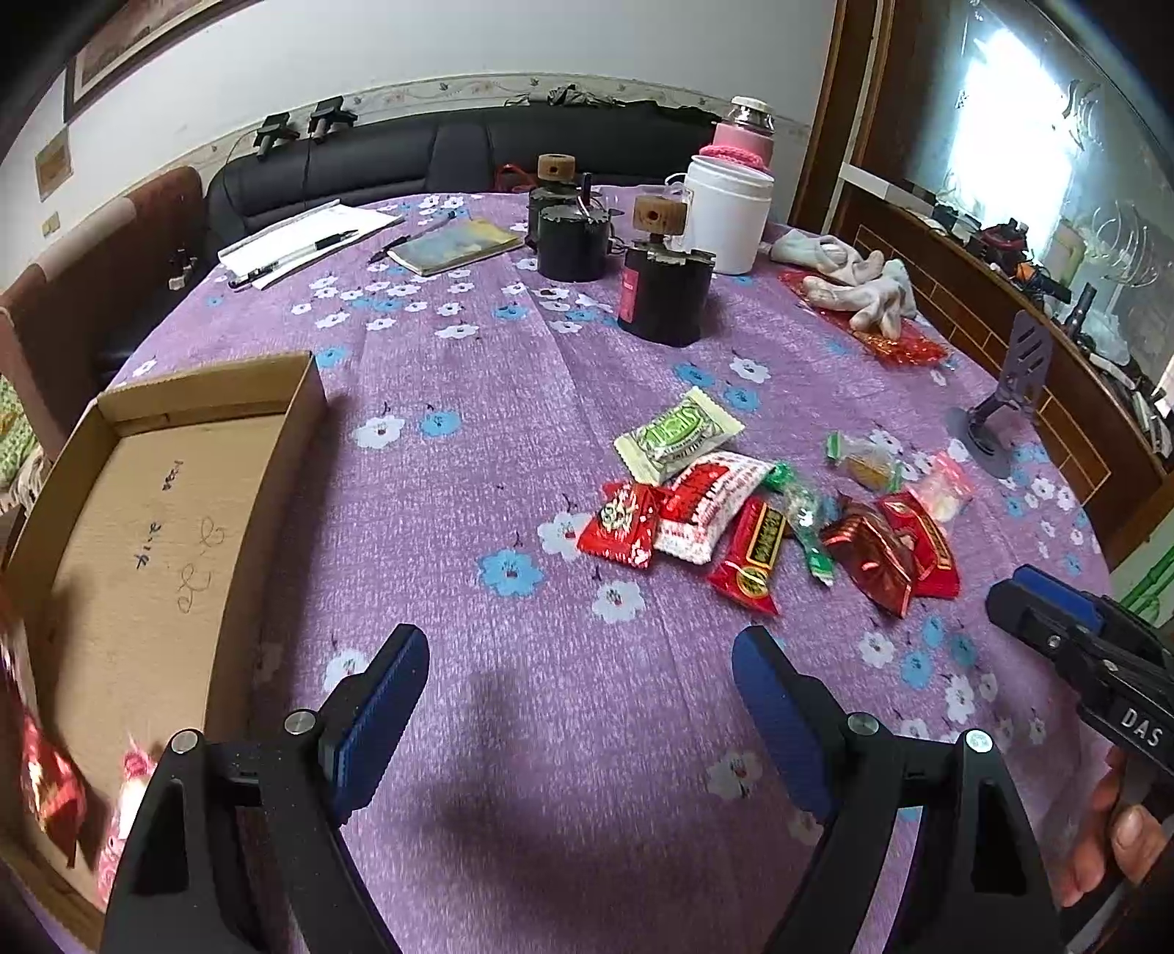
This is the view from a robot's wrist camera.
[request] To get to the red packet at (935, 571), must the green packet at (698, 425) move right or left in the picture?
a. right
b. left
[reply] a
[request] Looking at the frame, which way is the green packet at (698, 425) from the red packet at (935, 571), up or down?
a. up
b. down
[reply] a
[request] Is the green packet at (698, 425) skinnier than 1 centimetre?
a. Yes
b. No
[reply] b
